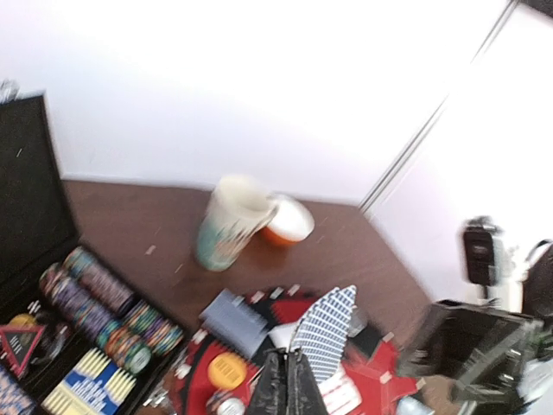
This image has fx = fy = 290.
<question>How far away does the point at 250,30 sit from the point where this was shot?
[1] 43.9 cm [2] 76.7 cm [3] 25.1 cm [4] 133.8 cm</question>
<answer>[1] 43.9 cm</answer>
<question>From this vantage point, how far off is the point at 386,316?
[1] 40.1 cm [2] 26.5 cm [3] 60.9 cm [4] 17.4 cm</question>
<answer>[3] 60.9 cm</answer>
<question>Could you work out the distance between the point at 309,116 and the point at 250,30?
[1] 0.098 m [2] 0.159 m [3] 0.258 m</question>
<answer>[3] 0.258 m</answer>
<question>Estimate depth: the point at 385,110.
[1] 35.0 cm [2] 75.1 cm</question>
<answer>[2] 75.1 cm</answer>
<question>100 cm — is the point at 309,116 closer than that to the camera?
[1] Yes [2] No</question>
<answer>[1] Yes</answer>
